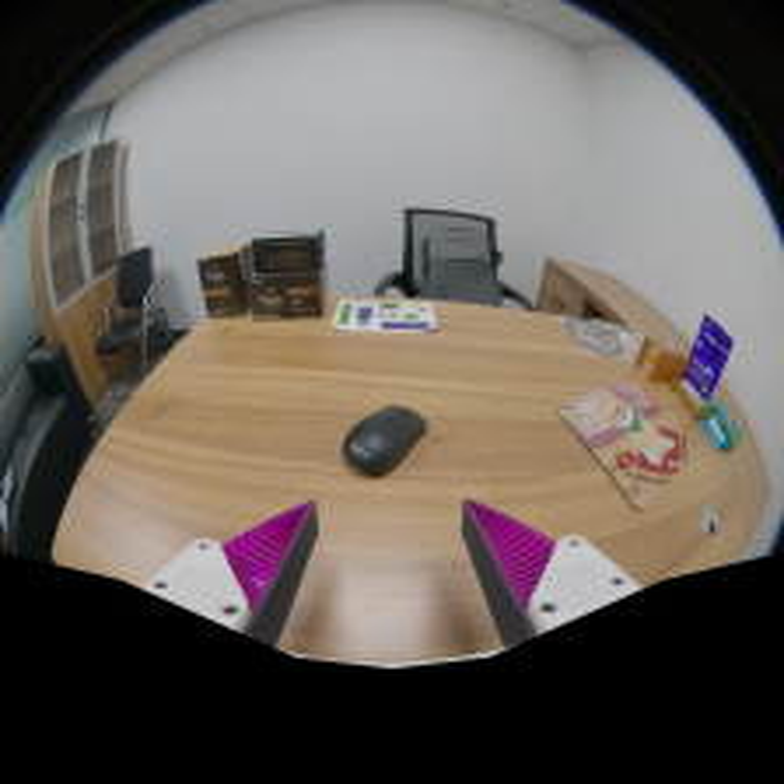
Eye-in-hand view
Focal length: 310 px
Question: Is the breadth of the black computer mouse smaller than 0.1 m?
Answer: Yep.

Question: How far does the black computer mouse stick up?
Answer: ~0.033 m.

